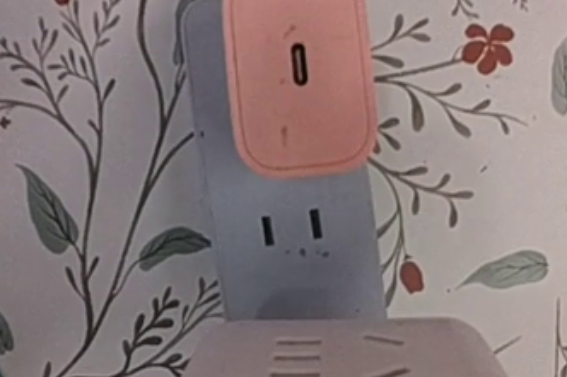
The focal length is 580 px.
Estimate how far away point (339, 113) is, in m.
0.11
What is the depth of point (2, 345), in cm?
17.6
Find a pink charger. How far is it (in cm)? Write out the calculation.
Position in the image: (304, 108)
Opposite edges: (228, 76), (370, 62)
Size in pixels = sqrt((370 - 228)^2 + (76 - 62)^2) = 143 px
Actual size: about 2.7 cm
Depth = focal length * actual size / size in pixels = 580 * 2.7 / 143 = 11.0 cm
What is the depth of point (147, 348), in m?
0.18
